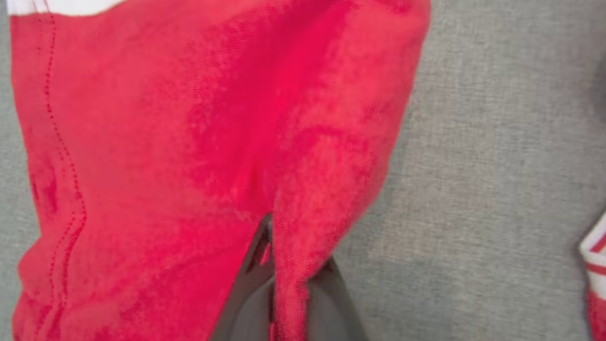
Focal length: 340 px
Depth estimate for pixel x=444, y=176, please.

The camera is 154 mm from pixel x=444, y=176.

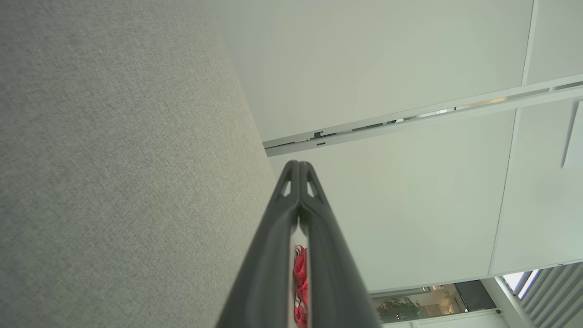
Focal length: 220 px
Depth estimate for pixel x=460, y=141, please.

The camera is 846 mm from pixel x=460, y=141.

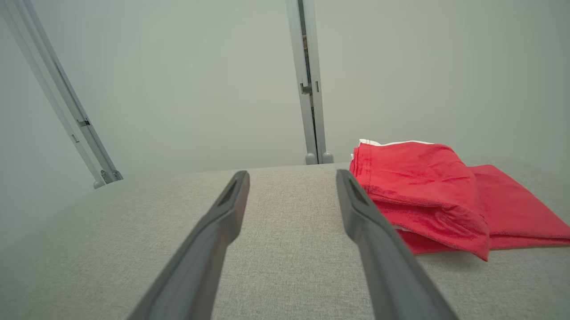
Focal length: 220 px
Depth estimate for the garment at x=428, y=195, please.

The camera is 237 mm from the garment at x=428, y=195.

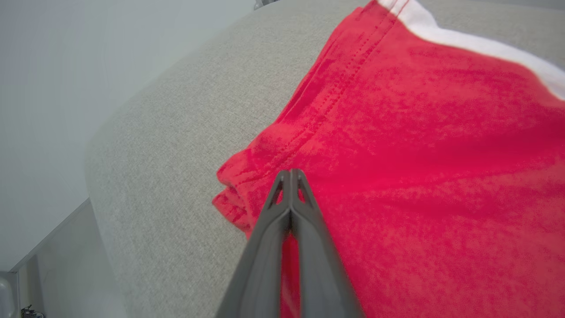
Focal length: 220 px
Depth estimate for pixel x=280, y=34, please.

The camera is 335 mm from pixel x=280, y=34.

